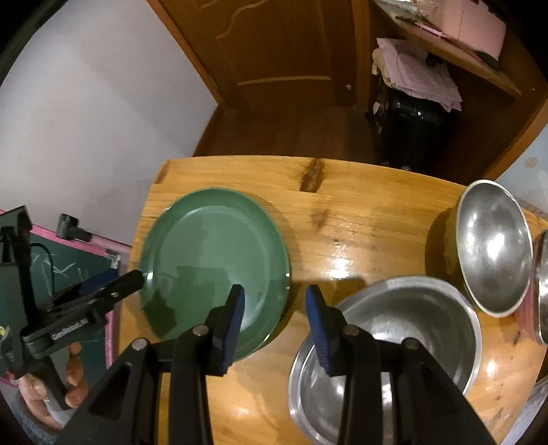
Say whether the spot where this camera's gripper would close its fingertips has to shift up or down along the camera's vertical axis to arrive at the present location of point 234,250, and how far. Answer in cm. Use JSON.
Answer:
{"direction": "up", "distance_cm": 2.2}

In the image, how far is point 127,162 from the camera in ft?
2.241

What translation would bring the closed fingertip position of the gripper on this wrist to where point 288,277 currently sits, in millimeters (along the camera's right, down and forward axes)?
(9, -3, 33)

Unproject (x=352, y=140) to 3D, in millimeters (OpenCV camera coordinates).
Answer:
(394, -484, 937)

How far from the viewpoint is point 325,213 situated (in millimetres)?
191

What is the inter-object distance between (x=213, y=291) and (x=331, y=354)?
15.2cm

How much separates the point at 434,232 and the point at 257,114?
1.257 metres

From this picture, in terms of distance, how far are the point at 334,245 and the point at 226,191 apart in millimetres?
112

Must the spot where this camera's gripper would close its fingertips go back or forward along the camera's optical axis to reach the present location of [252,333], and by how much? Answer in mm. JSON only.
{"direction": "forward", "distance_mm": 35}

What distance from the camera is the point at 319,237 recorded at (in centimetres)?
18.7

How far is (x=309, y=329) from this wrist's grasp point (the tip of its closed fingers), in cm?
6.6

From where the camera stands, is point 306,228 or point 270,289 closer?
point 270,289

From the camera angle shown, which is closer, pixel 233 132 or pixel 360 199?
pixel 360 199

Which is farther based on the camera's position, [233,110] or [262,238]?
[233,110]

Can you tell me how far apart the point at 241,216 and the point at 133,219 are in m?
0.839

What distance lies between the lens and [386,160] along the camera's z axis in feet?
2.548

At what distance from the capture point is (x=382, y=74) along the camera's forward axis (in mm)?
479

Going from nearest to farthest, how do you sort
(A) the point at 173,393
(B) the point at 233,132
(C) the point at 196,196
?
(A) the point at 173,393, (C) the point at 196,196, (B) the point at 233,132

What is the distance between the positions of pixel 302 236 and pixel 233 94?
127.7 centimetres

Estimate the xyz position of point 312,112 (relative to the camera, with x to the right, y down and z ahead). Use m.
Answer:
(0.217, -0.707, 1.041)

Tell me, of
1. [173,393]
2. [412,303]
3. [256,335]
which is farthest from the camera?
[256,335]

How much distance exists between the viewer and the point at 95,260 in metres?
0.376

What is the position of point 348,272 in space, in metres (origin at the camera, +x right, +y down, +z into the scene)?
(0.063, 0.032, 0.172)

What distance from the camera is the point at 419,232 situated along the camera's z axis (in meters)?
0.163

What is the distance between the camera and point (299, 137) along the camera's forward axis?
1.016 metres

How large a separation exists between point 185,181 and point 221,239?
10.9 centimetres

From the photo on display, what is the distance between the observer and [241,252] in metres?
0.190
